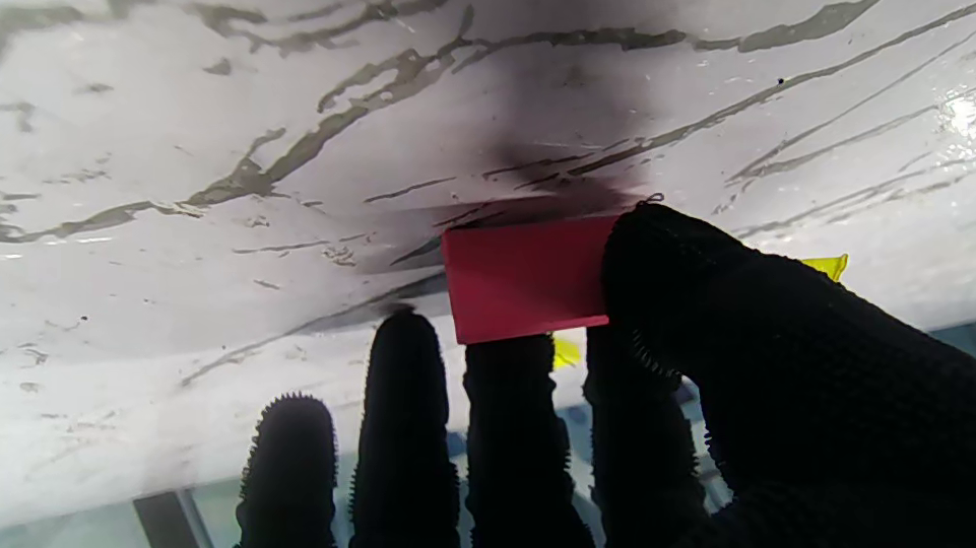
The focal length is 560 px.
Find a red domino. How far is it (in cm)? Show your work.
Position in the image: (524, 277)
Edge pixels: (534, 222), (547, 333)
Span in pixels = √((547 - 534)² + (333 - 222)²) = 112 px
True span ≈ 2.1 cm
Depth = focal length · true span / span in pixels = 560 · 2.1 / 112 = 10.5 cm
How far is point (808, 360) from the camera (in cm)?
6.4
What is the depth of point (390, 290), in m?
0.123
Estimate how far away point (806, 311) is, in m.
0.069
